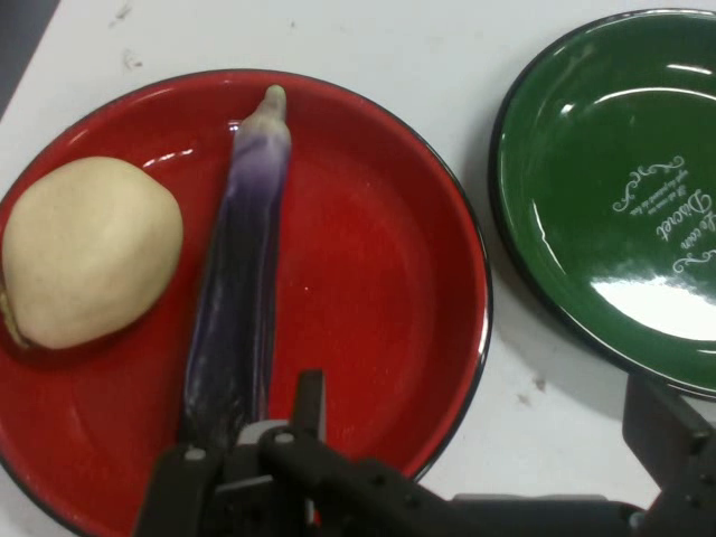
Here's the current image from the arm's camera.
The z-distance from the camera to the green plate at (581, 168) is 14.7 inches.
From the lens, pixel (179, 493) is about 4.2 inches away.
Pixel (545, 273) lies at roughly 12.9 inches from the camera.
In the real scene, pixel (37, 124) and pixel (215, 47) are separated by 4.3 inches, point to point.
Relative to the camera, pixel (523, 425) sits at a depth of 12.8 inches.
